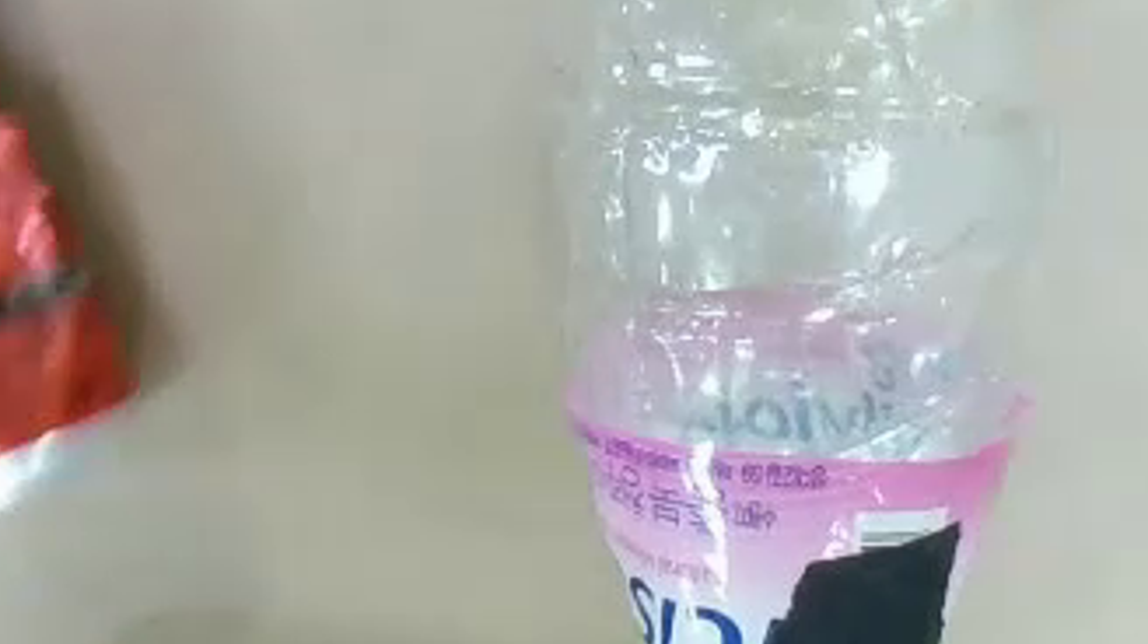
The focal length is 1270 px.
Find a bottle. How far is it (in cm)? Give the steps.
Position in the image: (806, 148)
Endpoints: (598, 502), (1000, 478)
Size in the image = sqrt((1000 - 598)^2 + (502 - 478)^2) = 403 px
True size ≈ 3.6 cm
Distance from the camera = focal length * true size / size in the image = 1270 * 3.6 / 403 = 11.3 cm
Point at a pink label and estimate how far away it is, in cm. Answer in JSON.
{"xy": [712, 526], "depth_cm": 10.6}
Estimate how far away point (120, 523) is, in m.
0.236
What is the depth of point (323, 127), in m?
0.212
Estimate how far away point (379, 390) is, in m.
0.227
